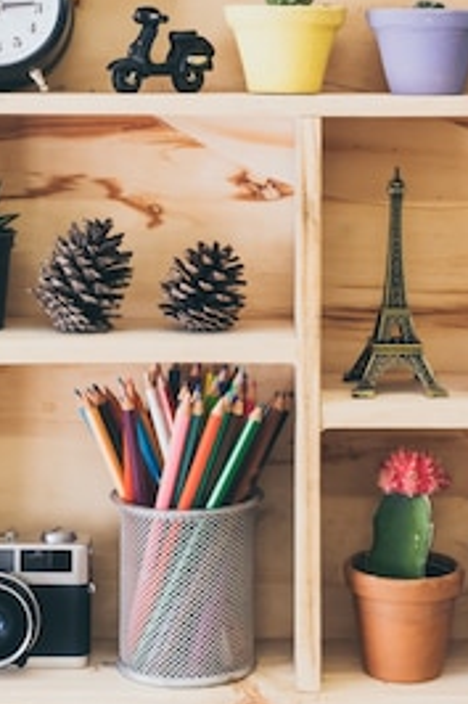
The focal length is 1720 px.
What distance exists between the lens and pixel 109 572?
1706 millimetres

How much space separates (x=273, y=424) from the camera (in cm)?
159

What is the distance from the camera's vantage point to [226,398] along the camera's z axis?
156cm

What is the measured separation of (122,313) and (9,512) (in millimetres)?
224

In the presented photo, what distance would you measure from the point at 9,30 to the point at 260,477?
488 millimetres

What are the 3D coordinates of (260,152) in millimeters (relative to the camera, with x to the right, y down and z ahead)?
(25, -192, 1654)

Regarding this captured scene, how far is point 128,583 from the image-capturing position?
1590 millimetres

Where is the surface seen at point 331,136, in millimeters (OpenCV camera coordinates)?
(94, -207, 1648)

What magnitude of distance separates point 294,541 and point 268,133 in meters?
0.39

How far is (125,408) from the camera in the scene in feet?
5.18

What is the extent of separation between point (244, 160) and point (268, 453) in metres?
0.28

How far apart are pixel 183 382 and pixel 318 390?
0.16 m

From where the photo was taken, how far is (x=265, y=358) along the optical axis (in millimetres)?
1506

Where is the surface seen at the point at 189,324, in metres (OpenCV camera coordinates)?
(-0.04, -0.03, 1.58)

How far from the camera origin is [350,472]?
1.69 meters

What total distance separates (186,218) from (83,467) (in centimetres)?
26

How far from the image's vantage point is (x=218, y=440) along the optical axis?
5.13 feet

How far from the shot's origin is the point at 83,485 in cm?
170
